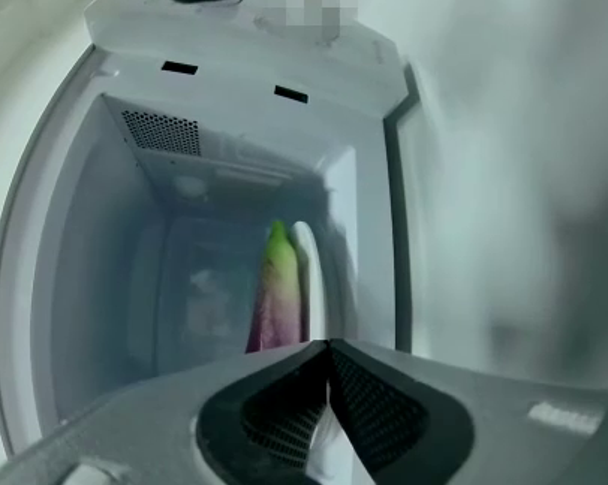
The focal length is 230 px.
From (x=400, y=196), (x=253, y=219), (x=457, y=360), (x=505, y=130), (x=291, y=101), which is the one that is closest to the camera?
(x=505, y=130)

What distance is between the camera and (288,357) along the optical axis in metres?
0.10

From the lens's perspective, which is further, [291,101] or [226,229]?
[226,229]

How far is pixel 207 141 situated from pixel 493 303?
0.707 ft

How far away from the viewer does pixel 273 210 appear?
0.920ft

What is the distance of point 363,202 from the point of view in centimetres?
15.1

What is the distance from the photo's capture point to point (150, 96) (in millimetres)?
114

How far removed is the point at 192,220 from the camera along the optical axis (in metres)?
0.31

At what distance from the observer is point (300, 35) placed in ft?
0.40

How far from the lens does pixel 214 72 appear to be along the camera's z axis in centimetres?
12.8

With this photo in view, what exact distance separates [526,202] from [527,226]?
0.49 inches

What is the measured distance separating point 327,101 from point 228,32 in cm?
8.6

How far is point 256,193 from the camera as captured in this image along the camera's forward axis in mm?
241

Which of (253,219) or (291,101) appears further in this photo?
(253,219)

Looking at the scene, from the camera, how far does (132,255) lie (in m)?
0.22

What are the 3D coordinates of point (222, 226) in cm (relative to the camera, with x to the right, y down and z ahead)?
(-11.9, -2.2, 32.4)

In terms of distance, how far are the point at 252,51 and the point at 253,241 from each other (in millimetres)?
250

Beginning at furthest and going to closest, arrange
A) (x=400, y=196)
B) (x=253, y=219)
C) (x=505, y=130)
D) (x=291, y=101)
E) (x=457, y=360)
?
1. (x=253, y=219)
2. (x=400, y=196)
3. (x=291, y=101)
4. (x=457, y=360)
5. (x=505, y=130)

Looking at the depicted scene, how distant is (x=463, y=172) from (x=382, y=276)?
87 millimetres

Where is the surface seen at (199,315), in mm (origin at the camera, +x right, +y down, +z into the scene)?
(-147, 103, 306)

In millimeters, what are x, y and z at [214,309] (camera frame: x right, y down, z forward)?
(-128, 95, 313)

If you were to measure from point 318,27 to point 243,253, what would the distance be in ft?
0.94

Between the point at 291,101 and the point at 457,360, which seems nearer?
the point at 457,360
